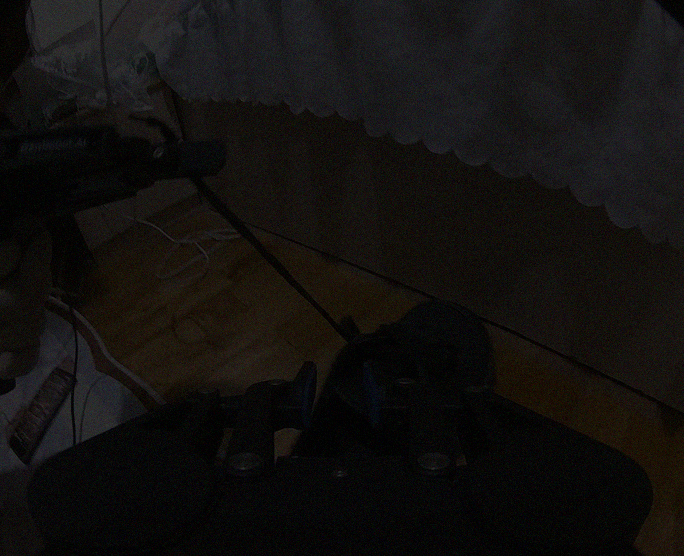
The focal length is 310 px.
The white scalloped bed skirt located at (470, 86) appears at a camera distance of 20.5 cm.
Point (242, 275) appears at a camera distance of 51.1 cm.
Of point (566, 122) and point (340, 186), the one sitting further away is point (340, 186).
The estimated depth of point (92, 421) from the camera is 29.3 cm.
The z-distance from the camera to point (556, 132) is 18.3 cm.
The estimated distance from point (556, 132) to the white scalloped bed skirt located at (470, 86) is 8.0 cm.
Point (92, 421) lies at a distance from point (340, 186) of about 46.2 cm.
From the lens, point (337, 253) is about 49.8 cm away.
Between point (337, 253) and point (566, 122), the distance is 37.8 cm.
